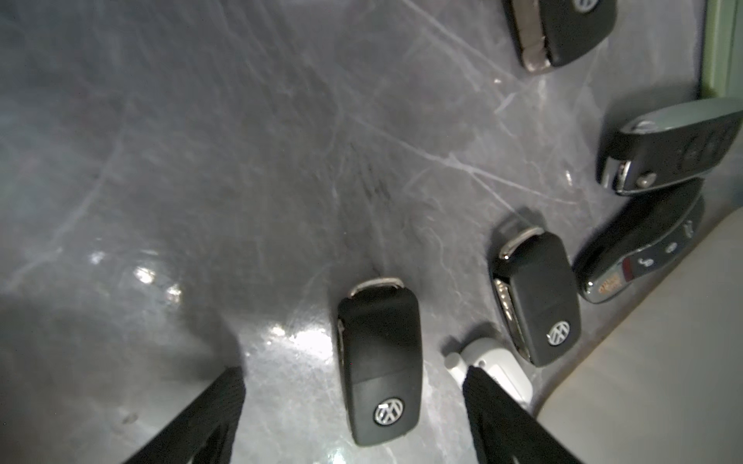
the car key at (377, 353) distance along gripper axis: 0.7 cm
